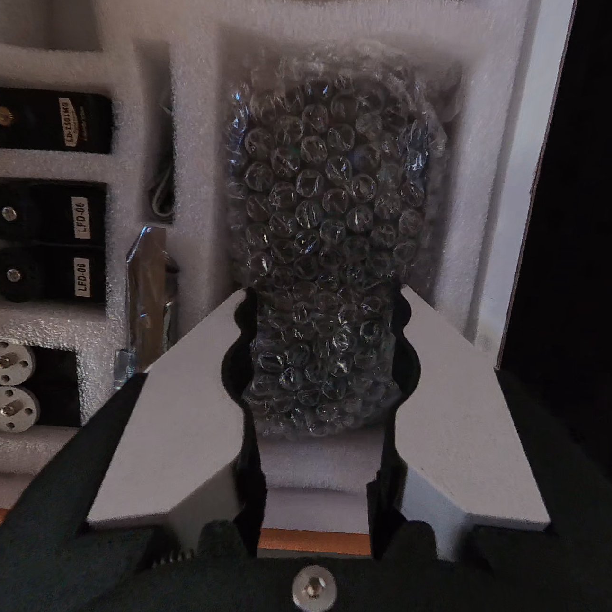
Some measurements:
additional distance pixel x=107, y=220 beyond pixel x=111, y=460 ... 2.8 inches
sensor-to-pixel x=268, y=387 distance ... 5.9 inches
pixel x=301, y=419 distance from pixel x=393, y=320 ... 2.2 inches
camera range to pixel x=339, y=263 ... 5.5 inches
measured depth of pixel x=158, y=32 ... 5.1 inches
